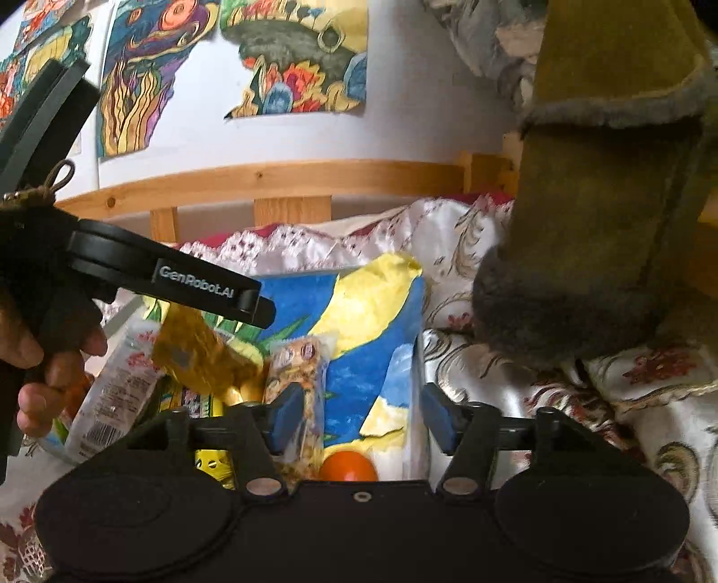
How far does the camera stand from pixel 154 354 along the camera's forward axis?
17.0cm

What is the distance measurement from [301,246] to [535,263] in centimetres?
30.0

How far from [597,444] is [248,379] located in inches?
7.87

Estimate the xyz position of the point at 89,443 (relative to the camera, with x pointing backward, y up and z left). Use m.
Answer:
(-0.169, -0.098, 0.200)

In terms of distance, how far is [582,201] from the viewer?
0.393 ft

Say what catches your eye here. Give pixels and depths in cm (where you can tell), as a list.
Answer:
- bedspread (516, 394): 17.7 cm
- granola bar (299, 377)
- painted box (372, 314): 29.7 cm

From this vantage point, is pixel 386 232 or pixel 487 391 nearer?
pixel 487 391

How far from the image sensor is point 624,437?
0.13 meters

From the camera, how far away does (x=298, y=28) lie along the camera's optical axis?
40.8cm

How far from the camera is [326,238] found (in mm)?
414

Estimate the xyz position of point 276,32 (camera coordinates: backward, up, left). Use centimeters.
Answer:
(-40.6, 46.7, 14.6)

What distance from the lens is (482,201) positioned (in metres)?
0.35

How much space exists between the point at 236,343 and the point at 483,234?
0.25 metres

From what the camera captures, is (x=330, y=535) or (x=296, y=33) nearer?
(x=330, y=535)

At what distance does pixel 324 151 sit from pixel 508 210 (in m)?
0.32

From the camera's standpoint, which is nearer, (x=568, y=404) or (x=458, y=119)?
(x=568, y=404)

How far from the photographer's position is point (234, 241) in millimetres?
400

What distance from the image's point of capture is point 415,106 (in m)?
0.48
